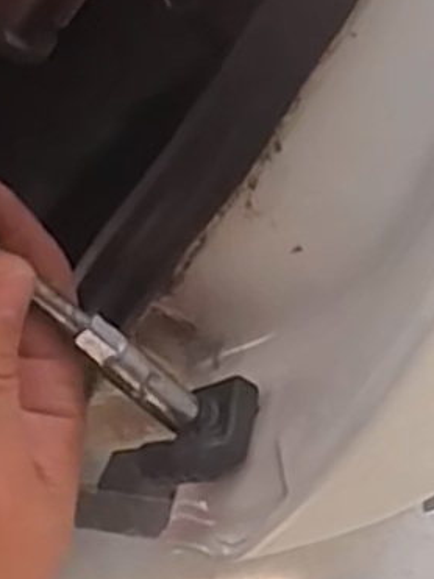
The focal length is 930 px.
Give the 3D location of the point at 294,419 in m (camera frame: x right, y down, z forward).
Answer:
(0.025, 0.041, 0.294)

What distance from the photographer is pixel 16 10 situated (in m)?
0.808

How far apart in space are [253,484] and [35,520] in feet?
0.239

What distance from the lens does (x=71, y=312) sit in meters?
0.277

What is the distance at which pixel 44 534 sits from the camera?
25.3 cm

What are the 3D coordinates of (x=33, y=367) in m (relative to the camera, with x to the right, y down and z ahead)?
(-0.053, 0.022, 0.274)

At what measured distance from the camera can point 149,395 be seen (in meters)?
0.291

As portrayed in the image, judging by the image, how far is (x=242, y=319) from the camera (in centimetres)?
33.5

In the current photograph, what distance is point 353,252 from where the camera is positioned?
30.7cm

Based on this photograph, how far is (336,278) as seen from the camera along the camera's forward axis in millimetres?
310

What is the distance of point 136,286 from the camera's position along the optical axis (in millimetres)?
315

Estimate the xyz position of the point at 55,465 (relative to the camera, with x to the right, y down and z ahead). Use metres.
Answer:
(-0.046, 0.050, 0.270)

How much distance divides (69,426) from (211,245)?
0.080m

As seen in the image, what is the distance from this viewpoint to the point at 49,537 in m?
0.255
